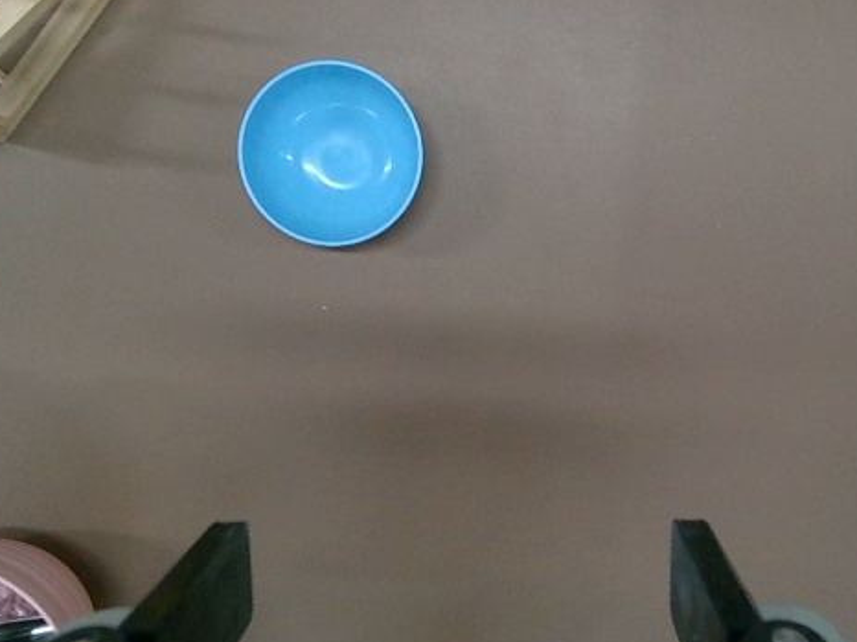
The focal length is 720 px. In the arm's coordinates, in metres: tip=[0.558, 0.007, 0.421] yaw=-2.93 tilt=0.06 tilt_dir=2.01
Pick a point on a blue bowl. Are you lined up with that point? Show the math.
Blue bowl: pixel (328, 146)
Going straight down, the gripper lands at: (488, 264)
Gap right in the picture ≈ -0.122 m
Gap up in the picture ≈ 0.098 m
Picture right, in the arm's axes = (cos(yaw), sin(yaw)) = (cos(-2.93), sin(-2.93)) = (-0.978, -0.210)
Picture up, in the arm's axes = (-sin(yaw), cos(yaw)) = (0.210, -0.978)
Move = gap right · picture right + gap up · picture up = -0.122 · (-0.978, -0.210) + 0.098 · (0.210, -0.978) = (0.140, -0.070) m
New position = tip + move = (0.558, 0.007) + (0.140, -0.070) = (0.698, -0.063) m
Distance to move = √(0.140² + (-0.070)²) = 0.157 m
Lined up (within 0.02 m)? 0.157 ≥ 0.02, so no
